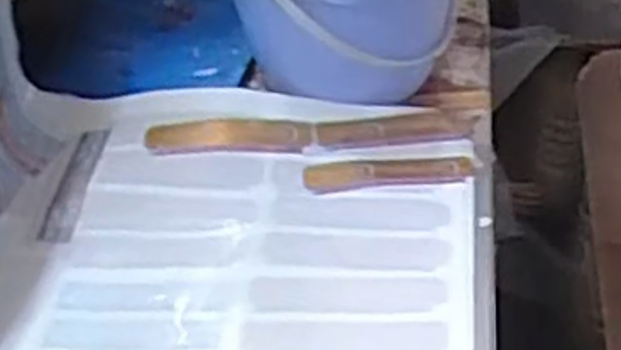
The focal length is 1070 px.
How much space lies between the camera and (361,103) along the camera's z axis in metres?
0.62

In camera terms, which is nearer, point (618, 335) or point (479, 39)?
point (479, 39)

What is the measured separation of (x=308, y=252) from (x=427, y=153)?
10.0 centimetres

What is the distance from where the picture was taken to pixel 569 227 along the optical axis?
1.15 meters

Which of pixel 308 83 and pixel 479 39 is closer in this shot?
pixel 308 83

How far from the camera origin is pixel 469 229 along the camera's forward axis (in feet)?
1.78

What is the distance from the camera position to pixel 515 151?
1.32 metres

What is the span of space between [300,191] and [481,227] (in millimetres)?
99

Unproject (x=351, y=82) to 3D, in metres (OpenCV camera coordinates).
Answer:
(0.023, -0.053, 0.601)

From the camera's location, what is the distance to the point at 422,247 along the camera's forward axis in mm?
533

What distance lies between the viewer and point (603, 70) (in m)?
1.16

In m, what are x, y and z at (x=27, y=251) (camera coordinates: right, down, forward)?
(-0.145, 0.039, 0.560)

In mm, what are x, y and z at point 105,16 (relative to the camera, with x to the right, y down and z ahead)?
(-133, -104, 698)

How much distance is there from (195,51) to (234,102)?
94 millimetres

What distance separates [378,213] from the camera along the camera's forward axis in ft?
1.82

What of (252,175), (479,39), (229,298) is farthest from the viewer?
(479,39)

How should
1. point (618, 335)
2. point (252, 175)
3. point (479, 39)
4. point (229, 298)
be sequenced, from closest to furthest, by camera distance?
point (229, 298) → point (252, 175) → point (479, 39) → point (618, 335)

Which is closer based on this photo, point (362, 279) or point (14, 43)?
point (362, 279)

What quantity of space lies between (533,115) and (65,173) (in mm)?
820

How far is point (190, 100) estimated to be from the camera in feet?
2.00

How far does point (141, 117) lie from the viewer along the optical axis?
2.003 feet

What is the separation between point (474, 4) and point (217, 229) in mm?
275

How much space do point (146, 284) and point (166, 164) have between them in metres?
0.08
